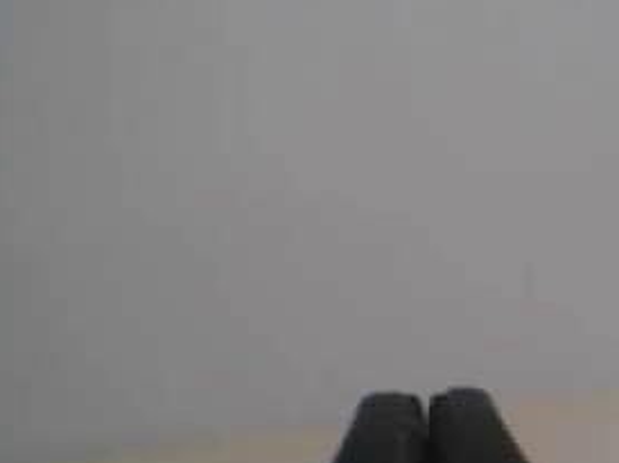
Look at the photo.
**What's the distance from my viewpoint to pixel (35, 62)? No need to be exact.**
53 centimeters, roughly.

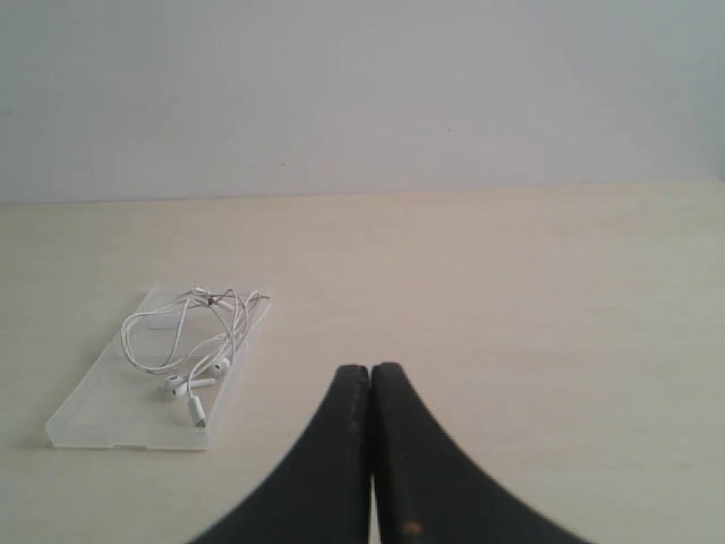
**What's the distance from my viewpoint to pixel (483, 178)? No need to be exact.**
71 centimeters, roughly.

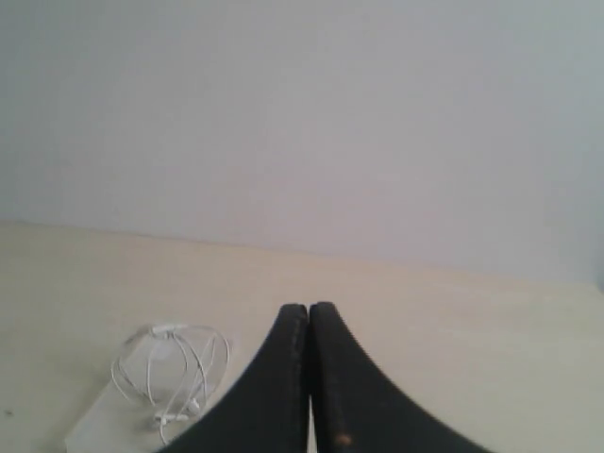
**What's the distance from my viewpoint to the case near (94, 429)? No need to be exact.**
44 centimeters, roughly.

